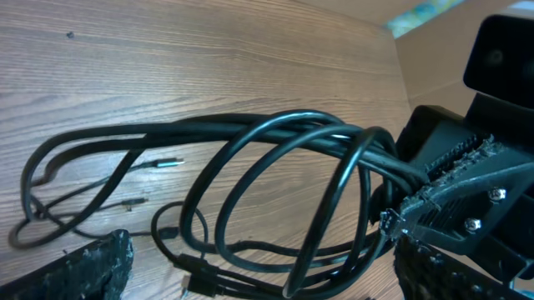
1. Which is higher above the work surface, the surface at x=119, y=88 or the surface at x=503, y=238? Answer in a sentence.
Of the surface at x=119, y=88 and the surface at x=503, y=238, the surface at x=503, y=238 is higher.
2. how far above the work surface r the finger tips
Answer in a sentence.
The tool tip's height over the work surface is 360 millimeters.
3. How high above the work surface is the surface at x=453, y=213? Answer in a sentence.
Measured up from the work surface, the surface at x=453, y=213 is at 378 millimeters.
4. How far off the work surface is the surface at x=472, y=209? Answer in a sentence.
Measured up from the work surface, the surface at x=472, y=209 is at 384 millimeters.
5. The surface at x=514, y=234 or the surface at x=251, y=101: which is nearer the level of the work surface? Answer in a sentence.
Of the surface at x=514, y=234 and the surface at x=251, y=101, the surface at x=251, y=101 is lower.
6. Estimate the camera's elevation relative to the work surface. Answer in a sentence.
The lens's height over the work surface is 444 millimeters.
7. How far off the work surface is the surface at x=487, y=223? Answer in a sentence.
Measured up from the work surface, the surface at x=487, y=223 is at 387 millimeters.
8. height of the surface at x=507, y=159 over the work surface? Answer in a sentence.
The surface at x=507, y=159 is 403 millimeters above the work surface.
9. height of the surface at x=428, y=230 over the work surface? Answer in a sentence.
Measured up from the work surface, the surface at x=428, y=230 is at 373 millimeters.
